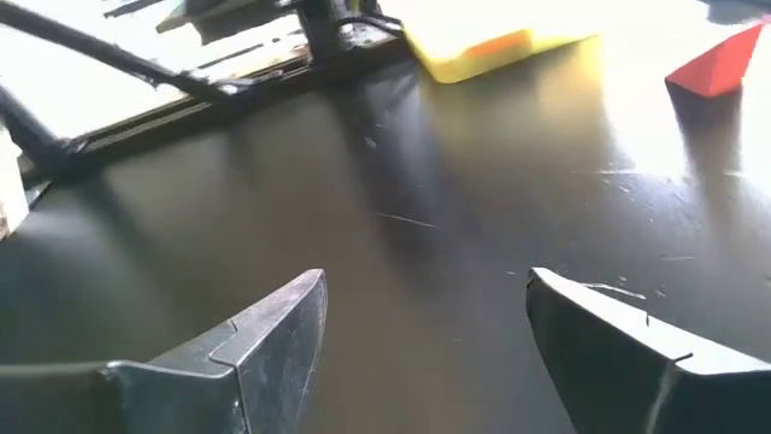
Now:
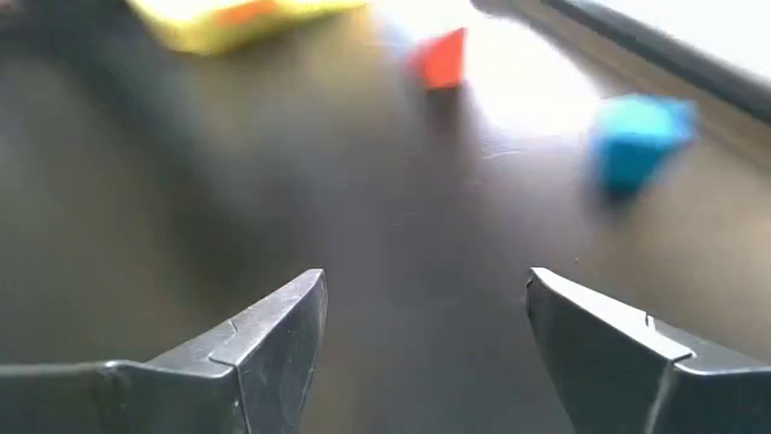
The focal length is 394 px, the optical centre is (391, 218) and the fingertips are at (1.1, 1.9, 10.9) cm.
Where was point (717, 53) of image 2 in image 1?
out of view
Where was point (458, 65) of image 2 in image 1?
[743, 69]
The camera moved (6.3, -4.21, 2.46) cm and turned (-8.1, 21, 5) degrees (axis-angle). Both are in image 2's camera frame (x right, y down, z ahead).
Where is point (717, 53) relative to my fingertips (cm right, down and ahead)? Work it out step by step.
Same point in image 1: out of view, so can't triangulate
Estimated depth ≈ 23.0 cm
Right of the camera ≈ 19.3 cm
Down from the camera ≈ -9.8 cm
From the fingertips = (right, down, depth) - fingertips = (19.3, -9.8, 23.0) - (1.1, 1.9, 10.9) = (18.2, -11.7, 12.1) cm
If I closed now, would that point be between the fingertips? no
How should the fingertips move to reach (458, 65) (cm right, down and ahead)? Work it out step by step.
Same point in image 1: (743, 69)
Lens distortion: small
With the camera's turn undone = (743, 69) rotated by (8.1, -21, -5) degrees = (540, 20)
Shift in x = 540 - 458 = 82 px
Pixels from centre = 540 - 391 = 149 px
Depth = (focal length * move right - pixels from centre * move ahead) / shift = (394 * 6.3 - 149 * 2.46) / 82 = (2482.2 - 366.54) / 82 = 2115.66 / 82 = 25.8 cm
Right of the camera = (x - centre x) * depth / focal length = (458 - 391) * 25.8 / 394 = 4.4 cm
Down from the camera = (y - centre y) * depth / focal length = (65 - 218) * 25.8 / 394 = -10.0 cm
From the fingertips = (right, down, depth) - fingertips = (4.4, -10.0, 25.8) - (1.1, 1.9, 10.9) = (3.3, -11.9, 14.9) cm
If I closed now, would that point be between the fingertips? no
